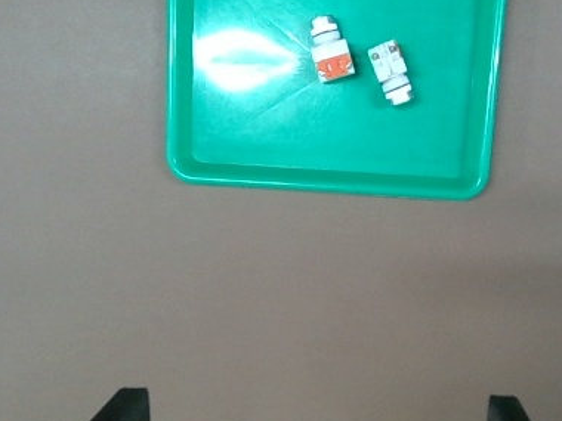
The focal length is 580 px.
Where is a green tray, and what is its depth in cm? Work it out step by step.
Location: (253, 120)
Edges: (169, 55), (497, 74)
Size in the image = √((497 − 169)² + (74 − 55)²) = 329 px
True size ≈ 33.5 cm
Distance from the camera = focal length × true size / size in the image = 580 × 33.5 / 329 = 59.1 cm
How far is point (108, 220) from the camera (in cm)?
63.7
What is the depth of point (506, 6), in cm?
59.3
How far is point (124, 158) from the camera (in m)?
0.624
